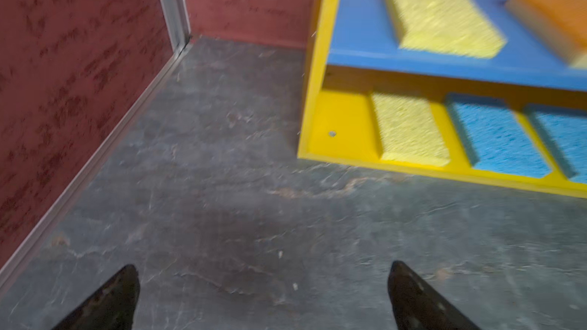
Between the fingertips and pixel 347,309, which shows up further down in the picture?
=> Pixel 347,309
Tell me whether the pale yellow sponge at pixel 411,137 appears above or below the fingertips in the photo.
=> Above
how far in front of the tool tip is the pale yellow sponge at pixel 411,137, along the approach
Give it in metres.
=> 0.21 metres
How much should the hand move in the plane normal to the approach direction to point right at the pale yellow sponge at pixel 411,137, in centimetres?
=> 18 centimetres right / 6 centimetres down
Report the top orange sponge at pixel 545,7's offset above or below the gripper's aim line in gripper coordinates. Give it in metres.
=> 0.08 metres up
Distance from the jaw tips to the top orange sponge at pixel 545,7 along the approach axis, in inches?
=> 8 inches
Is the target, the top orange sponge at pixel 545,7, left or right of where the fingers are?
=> Right
